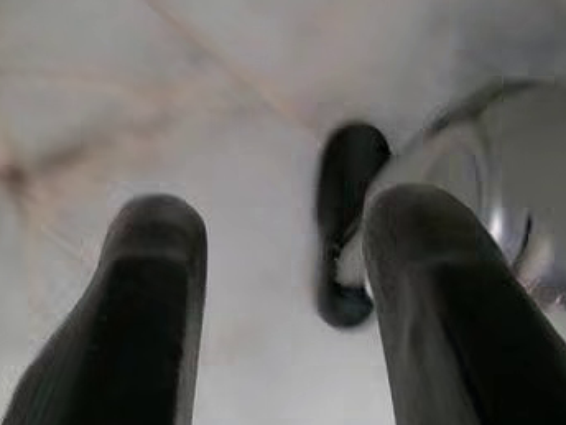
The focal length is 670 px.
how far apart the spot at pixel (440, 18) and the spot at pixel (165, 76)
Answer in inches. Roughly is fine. 10
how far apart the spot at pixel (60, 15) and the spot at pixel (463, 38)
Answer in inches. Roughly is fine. 15
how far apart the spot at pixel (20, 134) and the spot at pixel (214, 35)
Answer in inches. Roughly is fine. 8
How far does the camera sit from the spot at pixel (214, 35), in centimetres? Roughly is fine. 62
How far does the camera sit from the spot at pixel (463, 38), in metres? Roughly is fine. 0.62
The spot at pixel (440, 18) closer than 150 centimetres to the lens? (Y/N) Y
